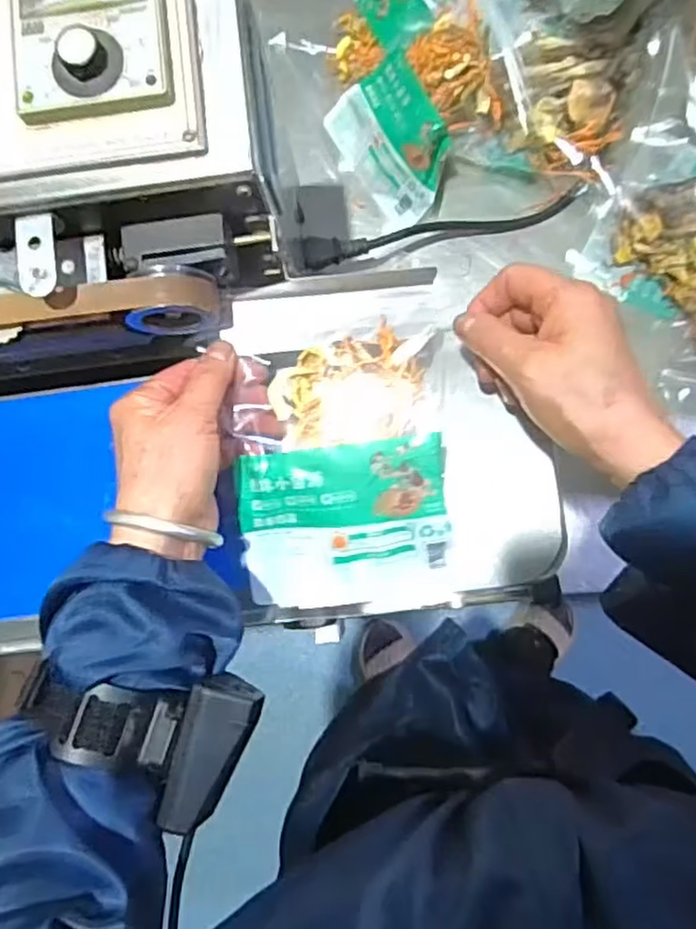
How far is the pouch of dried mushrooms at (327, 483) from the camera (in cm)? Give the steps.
Edge pixels: (384, 323), (386, 609)
Actual span: about 16.0 cm
Span in the image = sqrt((386 - 384)^2 + (609 - 323)^2) = 286 px
Focal length: about 680 px
Distance from the camera = focal length * actual span / span in the image = 680 * 16.0 / 286 = 38.0 cm
